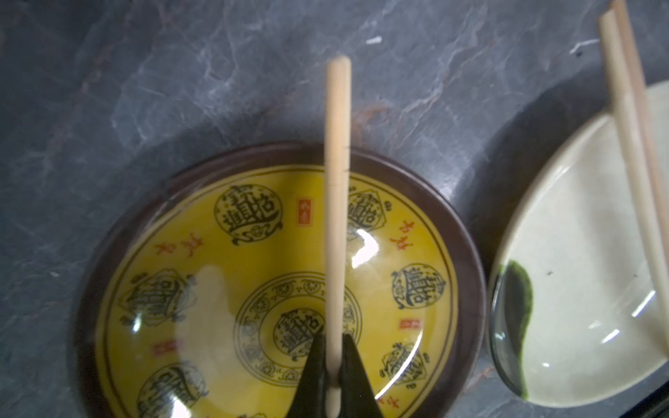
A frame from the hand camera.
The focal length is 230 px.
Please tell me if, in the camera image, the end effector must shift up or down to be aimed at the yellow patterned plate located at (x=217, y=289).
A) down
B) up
B
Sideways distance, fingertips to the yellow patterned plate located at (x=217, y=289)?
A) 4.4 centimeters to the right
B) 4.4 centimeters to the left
B
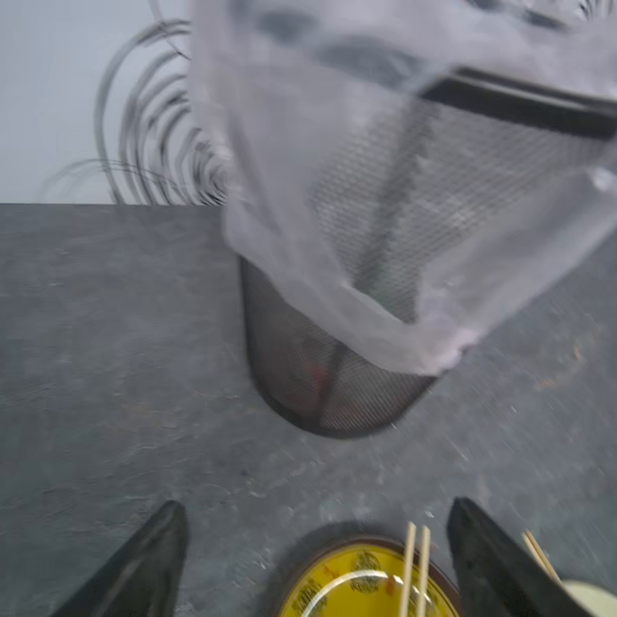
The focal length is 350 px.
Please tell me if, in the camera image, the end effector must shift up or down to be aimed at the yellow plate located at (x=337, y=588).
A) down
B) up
A
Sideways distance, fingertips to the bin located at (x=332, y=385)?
1.2 centimeters to the right
